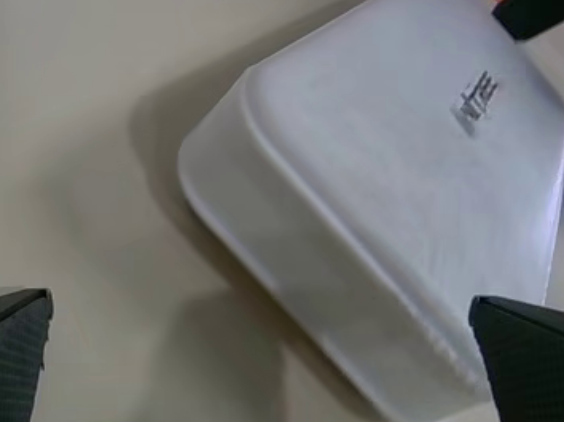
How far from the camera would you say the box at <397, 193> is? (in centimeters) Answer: 12.9 centimeters
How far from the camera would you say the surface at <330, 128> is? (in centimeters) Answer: 12.7 centimeters
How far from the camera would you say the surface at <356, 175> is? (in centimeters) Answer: 12.3 centimeters
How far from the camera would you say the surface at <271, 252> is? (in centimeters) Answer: 12.7 centimeters
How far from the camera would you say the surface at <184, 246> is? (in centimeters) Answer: 13.6 centimeters
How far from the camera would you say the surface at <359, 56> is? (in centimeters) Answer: 15.3 centimeters
